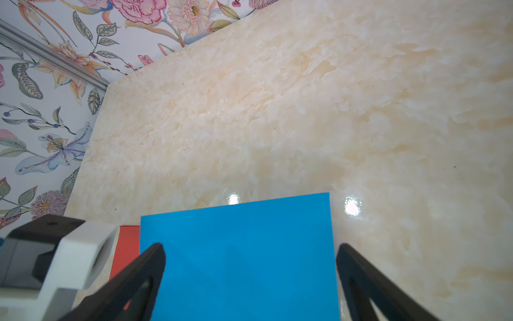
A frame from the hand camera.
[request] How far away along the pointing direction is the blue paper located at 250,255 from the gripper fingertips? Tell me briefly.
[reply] 5.5 centimeters from the fingertips.
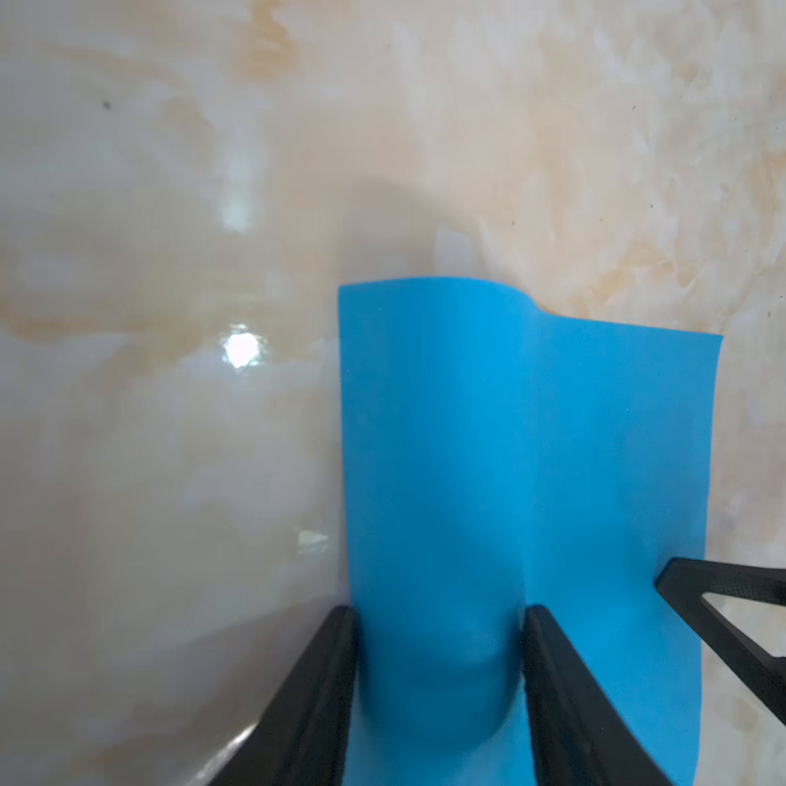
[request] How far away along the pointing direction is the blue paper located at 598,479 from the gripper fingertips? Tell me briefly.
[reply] 5.2 centimeters from the fingertips.
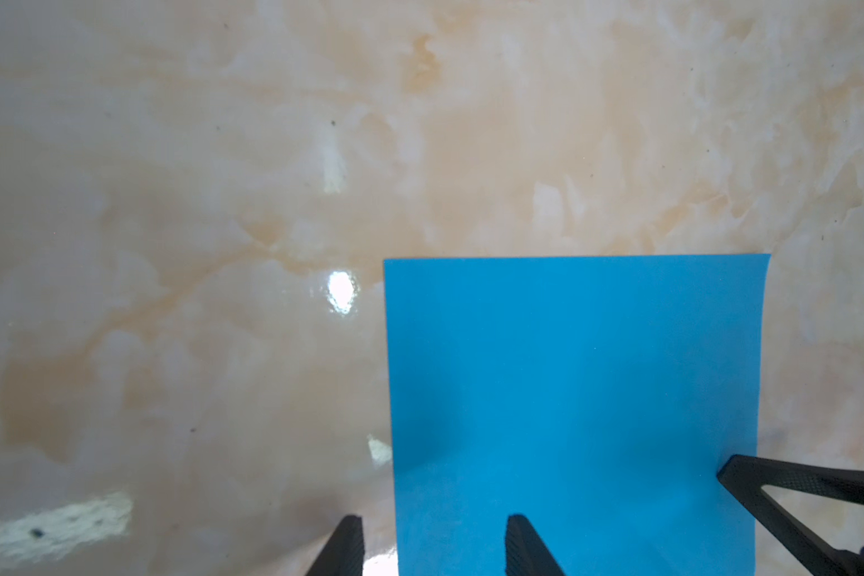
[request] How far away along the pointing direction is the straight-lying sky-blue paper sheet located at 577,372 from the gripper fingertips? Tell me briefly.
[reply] 5.0 centimeters from the fingertips.
